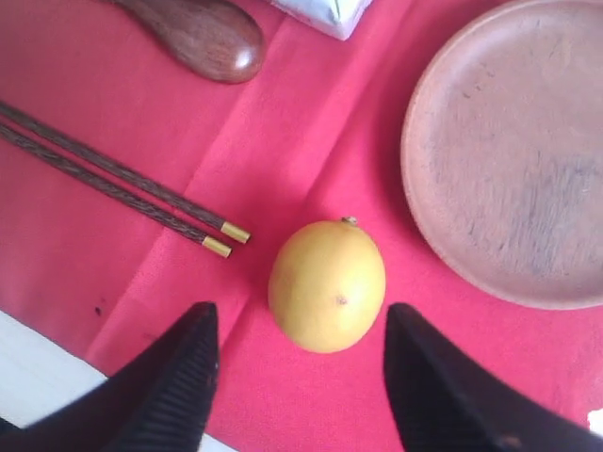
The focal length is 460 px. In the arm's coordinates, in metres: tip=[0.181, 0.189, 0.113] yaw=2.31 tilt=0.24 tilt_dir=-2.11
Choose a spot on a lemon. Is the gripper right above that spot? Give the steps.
Lemon: at (327, 285)
Going straight down, the gripper lands at: (312, 265)
Offset right in the image ≈ 0.006 m
Offset up in the image ≈ -0.008 m
Image right, in the arm's axes = (cos(yaw), sin(yaw)) = (cos(2.31), sin(2.31)) = (-0.674, 0.739)
Image up, in the arm's axes = (-sin(yaw), cos(yaw)) = (-0.739, -0.674)
Move = offset right * image right + offset up * image up = 0.006 * (-0.674, 0.739) + (-0.008) * (-0.739, -0.674) = (0.002, 0.010) m
Goal = tip + move = (0.181, 0.189) + (0.002, 0.010) = (0.183, 0.199) m
Length of the move = sqrt(0.002^2 + 0.010^2) = 0.010 m
Lined up (within 0.02 m)? 0.010 < 0.02, so yes
